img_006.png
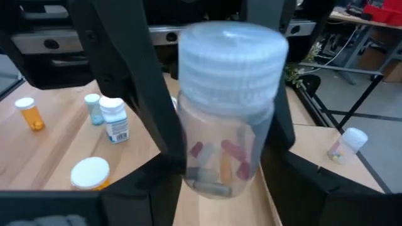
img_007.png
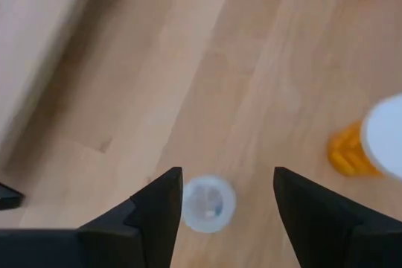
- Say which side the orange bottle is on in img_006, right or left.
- Left
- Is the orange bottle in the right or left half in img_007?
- Right
